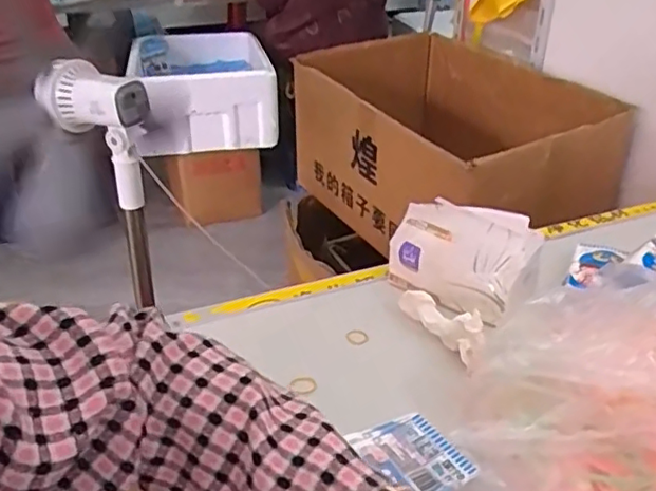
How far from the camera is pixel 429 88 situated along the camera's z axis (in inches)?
52.35

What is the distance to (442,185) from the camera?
864 mm

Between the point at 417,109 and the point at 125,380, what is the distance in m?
1.160

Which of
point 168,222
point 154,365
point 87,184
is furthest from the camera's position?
point 168,222

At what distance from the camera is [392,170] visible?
3.268ft

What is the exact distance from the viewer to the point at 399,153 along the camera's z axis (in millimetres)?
966

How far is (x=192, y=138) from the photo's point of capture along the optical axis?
1685mm

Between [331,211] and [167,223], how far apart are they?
0.787 m

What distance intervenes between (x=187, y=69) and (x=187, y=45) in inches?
4.73

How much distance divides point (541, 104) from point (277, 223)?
964mm

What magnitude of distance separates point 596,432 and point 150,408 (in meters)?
0.281

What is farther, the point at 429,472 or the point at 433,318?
the point at 433,318

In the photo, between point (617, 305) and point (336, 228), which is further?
point (336, 228)

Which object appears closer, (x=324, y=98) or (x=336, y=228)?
(x=324, y=98)

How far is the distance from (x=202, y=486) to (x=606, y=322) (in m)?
0.285

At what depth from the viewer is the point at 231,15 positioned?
271.0 centimetres

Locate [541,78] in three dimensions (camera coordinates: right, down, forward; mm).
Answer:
(369, -288, 1107)

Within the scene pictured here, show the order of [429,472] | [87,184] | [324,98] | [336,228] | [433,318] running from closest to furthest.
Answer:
[429,472] → [433,318] → [87,184] → [324,98] → [336,228]

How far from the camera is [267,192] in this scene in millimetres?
2050

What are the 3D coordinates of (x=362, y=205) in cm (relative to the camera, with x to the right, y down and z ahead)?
(6.0, -6.9, 110.5)

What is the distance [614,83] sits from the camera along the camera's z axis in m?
1.257

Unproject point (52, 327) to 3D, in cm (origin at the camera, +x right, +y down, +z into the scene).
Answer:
(-12.9, 3.8, 30.0)

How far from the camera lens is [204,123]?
1.695 metres
